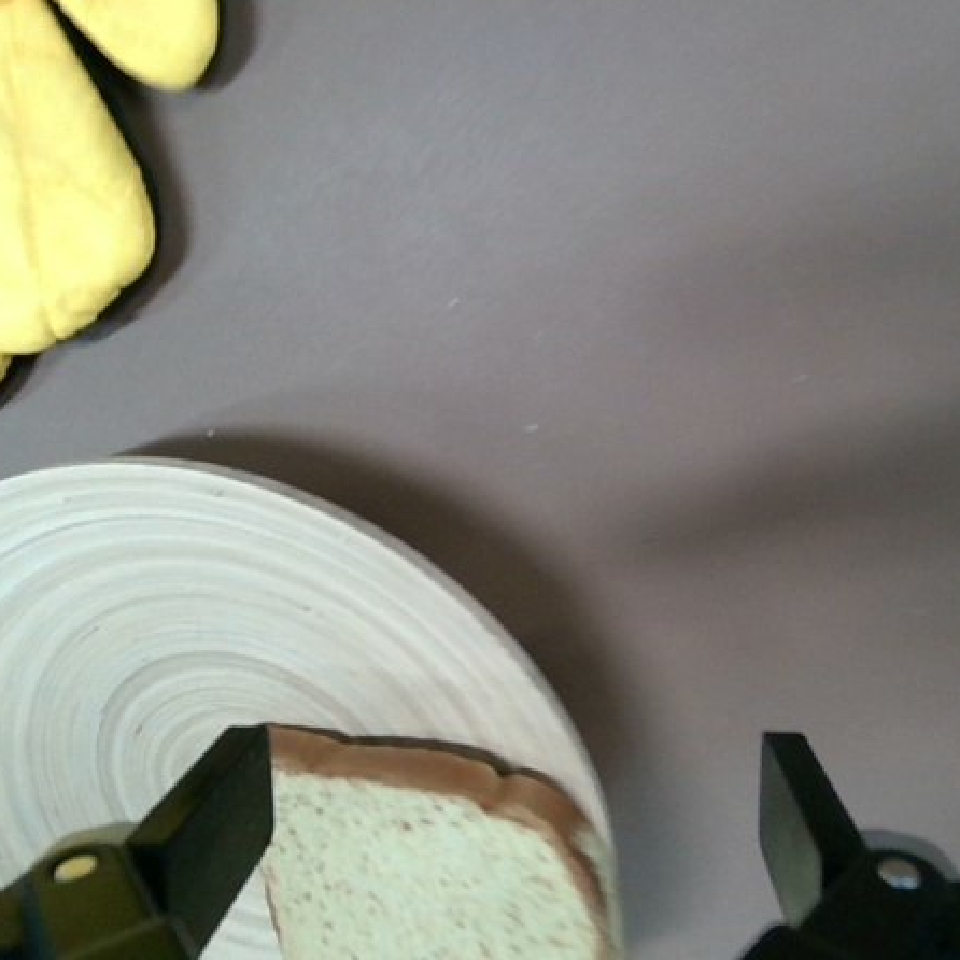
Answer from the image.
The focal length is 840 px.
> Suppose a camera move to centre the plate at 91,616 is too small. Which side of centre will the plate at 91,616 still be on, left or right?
left
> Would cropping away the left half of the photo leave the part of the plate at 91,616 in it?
no
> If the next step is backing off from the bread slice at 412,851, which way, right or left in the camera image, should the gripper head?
right
